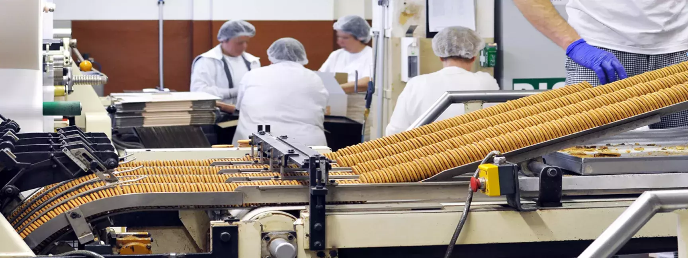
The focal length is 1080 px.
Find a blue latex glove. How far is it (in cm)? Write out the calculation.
Pixel: (597, 61)
Opposite edges: (569, 45), (625, 78)
Apparent size = √((625 - 569)² + (78 - 45)²) = 65 px
Real size ≈ 19.0 cm
Distance = focal length × real size / apparent size = 1080 × 19.0 / 65 = 315.7 cm
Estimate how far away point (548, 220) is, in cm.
247.8
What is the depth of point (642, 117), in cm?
260.4
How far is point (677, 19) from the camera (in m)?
3.324
